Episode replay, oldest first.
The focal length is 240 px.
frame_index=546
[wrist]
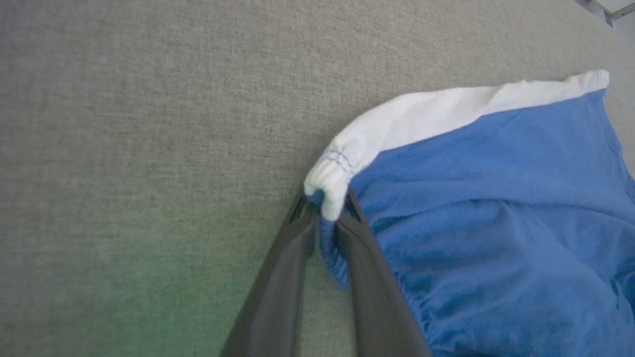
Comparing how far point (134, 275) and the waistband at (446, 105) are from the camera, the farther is the waistband at (446, 105).
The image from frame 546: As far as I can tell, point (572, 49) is 21.3 centimetres from the camera.
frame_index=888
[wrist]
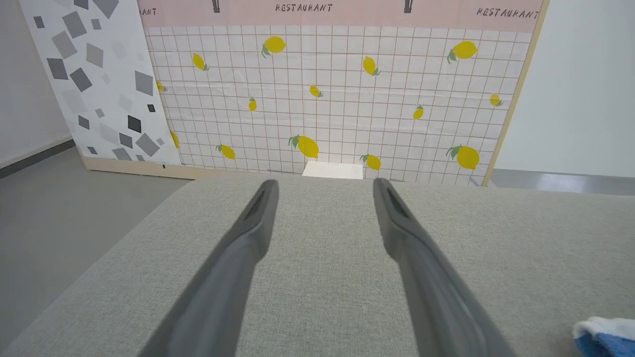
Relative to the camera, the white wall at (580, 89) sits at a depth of 85.1 centimetres.
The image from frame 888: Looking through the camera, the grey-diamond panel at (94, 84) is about 93.4 centimetres away.
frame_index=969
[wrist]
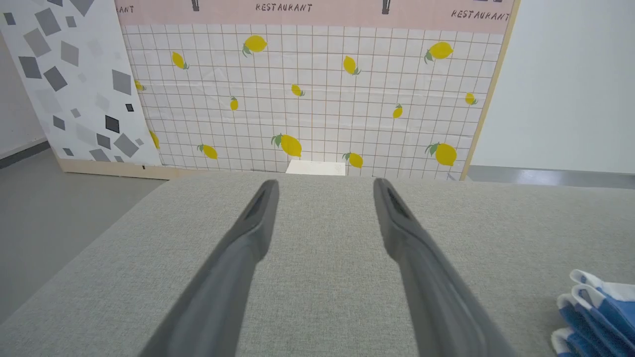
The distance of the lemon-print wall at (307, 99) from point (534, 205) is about 68.3 centimetres.
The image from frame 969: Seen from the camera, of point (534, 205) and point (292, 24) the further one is point (292, 24).
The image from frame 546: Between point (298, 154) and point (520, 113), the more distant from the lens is point (520, 113).
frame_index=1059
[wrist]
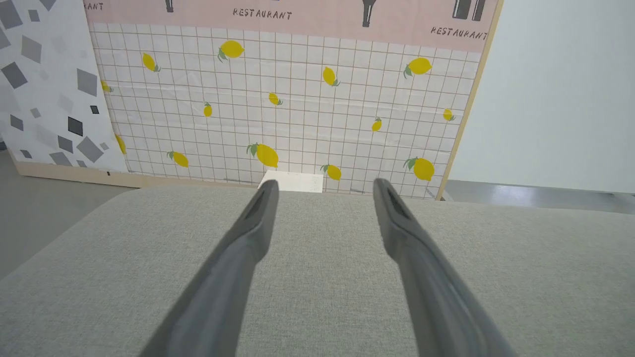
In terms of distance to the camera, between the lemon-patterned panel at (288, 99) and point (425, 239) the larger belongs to the lemon-patterned panel at (288, 99).
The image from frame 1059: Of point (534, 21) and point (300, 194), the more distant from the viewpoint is point (534, 21).
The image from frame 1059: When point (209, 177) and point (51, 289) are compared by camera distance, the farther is point (209, 177).
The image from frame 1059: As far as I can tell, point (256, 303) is 22.0 centimetres from the camera.
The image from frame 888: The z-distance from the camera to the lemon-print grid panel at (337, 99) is 83.8 centimetres.
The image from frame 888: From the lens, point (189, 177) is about 109.9 centimetres away.
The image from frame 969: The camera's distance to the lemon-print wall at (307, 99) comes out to 85.2 centimetres.
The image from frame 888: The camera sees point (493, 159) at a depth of 85.1 centimetres.
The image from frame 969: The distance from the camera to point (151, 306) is 21.9 centimetres.
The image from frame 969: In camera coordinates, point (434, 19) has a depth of 71.1 centimetres.
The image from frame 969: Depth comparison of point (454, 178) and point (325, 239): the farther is point (454, 178).
